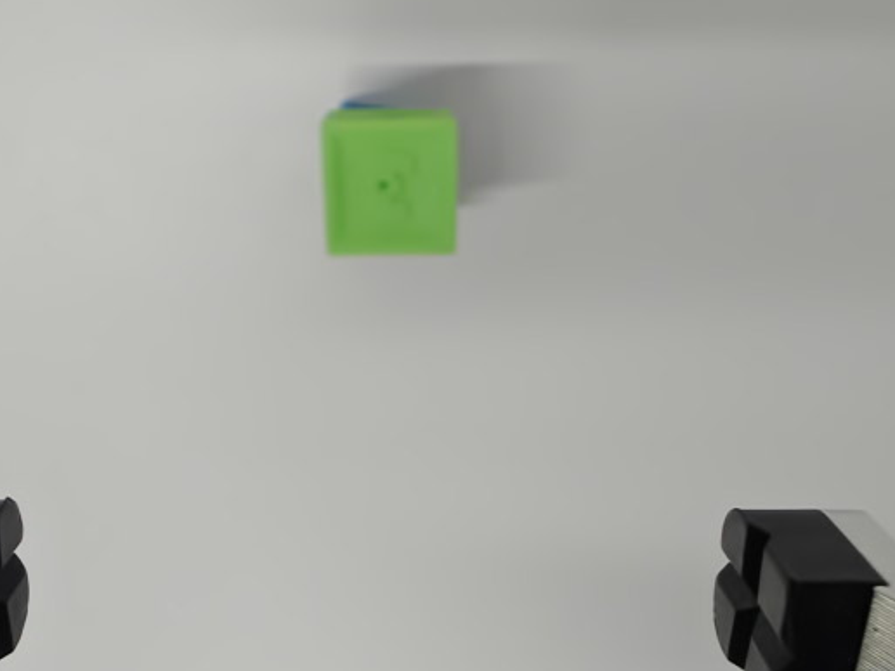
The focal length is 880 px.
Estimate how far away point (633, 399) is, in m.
0.492
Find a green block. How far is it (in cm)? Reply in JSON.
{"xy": [389, 162], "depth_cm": 35.3}
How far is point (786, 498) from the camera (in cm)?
50.9
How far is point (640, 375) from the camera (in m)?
0.487
